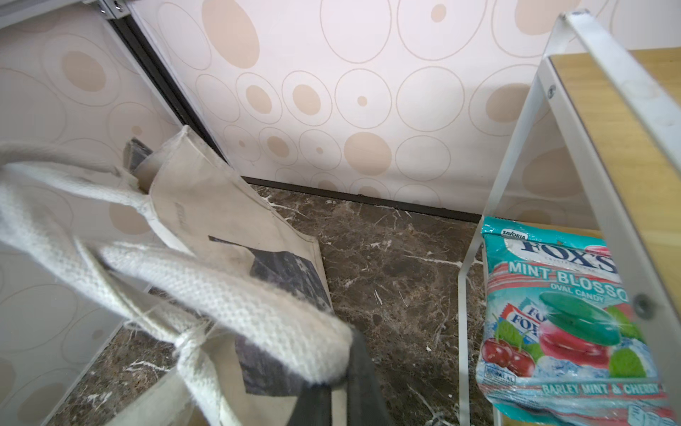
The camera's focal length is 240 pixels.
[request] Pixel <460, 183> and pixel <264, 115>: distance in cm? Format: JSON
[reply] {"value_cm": 43}
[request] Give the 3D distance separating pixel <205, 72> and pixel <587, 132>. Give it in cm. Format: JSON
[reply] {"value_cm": 59}
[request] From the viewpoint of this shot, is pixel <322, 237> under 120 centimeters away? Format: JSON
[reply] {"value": true}
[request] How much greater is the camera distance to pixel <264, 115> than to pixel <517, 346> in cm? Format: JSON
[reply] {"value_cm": 34}
